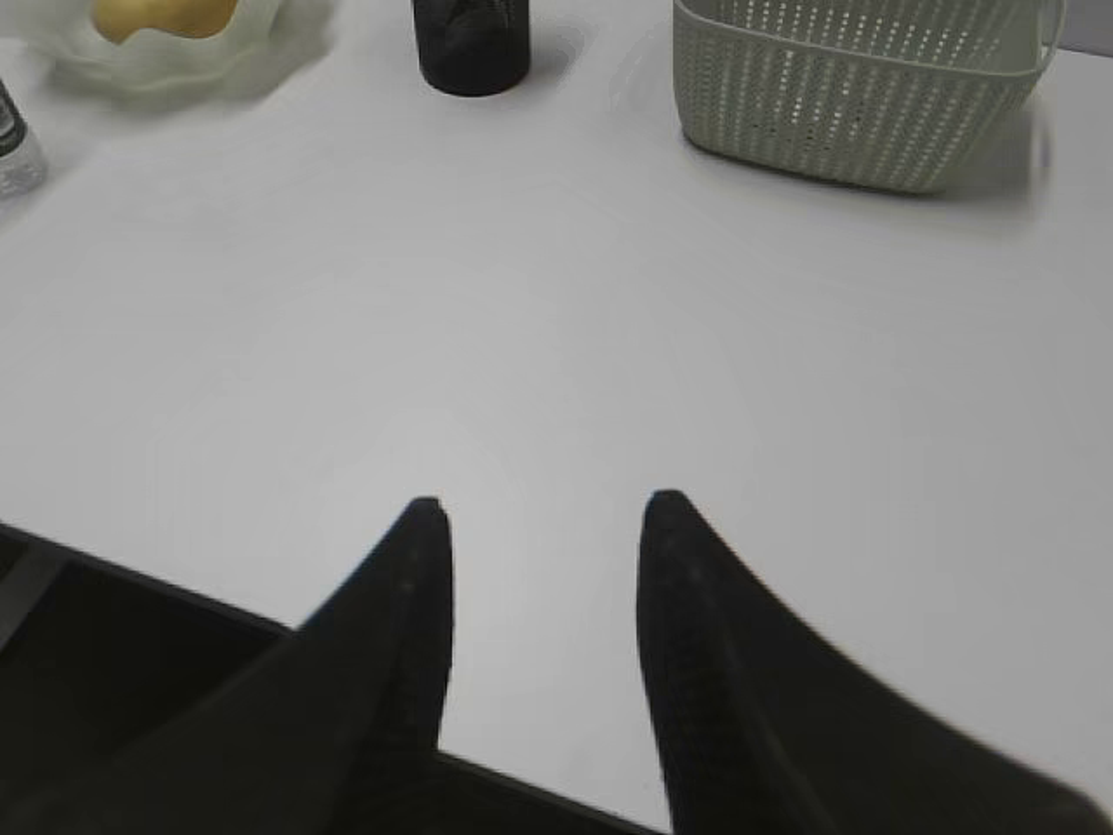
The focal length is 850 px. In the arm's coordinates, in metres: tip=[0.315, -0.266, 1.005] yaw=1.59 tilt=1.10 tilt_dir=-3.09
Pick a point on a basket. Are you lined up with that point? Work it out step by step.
Basket: at (853, 86)
Going straight down, the gripper lands: below the picture
Offset right in the picture ≈ 0.158 m
Offset up in the picture ≈ 0.348 m
Picture right, in the arm's axes = (cos(yaw), sin(yaw)) = (cos(1.59), sin(1.59)) = (-0.019, 1.000)
Picture up, in the arm's axes = (-sin(yaw), cos(yaw)) = (-1.000, -0.019)
Move = offset right × picture right + offset up × picture up = 0.158 × (-0.019, 1.000) + 0.348 × (-1.000, -0.019) = (-0.351, 0.151) m
Goal = tip + move = (0.315, -0.266) + (-0.351, 0.151) = (-0.036, -0.115) m
Length of the move = √((-0.351)² + 0.151²) = 0.382 m
Lined up (within 0.02 m)? 0.382 ≥ 0.02, so no
